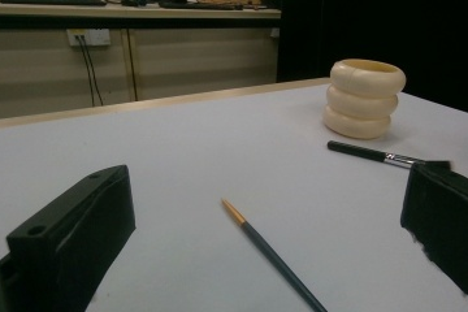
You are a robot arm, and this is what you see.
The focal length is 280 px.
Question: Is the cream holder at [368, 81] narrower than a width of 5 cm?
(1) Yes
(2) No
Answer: (2)

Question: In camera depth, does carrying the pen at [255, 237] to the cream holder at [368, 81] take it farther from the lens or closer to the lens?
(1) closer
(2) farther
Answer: (2)

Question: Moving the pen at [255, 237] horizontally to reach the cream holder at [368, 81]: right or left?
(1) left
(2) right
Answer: (2)

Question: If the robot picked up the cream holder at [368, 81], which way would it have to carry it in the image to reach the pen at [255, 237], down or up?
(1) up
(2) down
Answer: (2)

